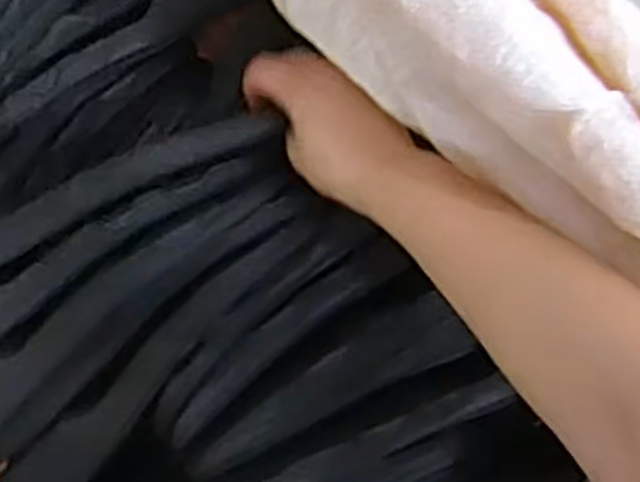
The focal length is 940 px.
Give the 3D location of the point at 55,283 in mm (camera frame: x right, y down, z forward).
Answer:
(-152, 22, 586)

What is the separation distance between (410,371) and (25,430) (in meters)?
0.24

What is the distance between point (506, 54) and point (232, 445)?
319mm

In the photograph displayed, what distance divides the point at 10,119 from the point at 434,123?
12.97 inches

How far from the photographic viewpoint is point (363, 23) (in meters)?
0.49

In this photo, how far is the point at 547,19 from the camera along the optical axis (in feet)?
1.29

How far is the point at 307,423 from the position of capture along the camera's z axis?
58.8 cm

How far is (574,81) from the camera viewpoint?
389mm

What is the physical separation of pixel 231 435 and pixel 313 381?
6.0 cm

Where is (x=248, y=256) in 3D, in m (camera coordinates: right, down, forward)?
(-0.041, 0.007, 0.578)

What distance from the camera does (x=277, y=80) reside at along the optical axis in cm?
54.3

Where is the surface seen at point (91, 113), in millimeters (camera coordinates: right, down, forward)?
(-157, -91, 677)

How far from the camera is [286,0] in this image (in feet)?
1.69

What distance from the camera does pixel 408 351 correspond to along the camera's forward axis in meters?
0.56

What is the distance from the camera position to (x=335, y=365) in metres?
0.58

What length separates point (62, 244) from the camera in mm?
574
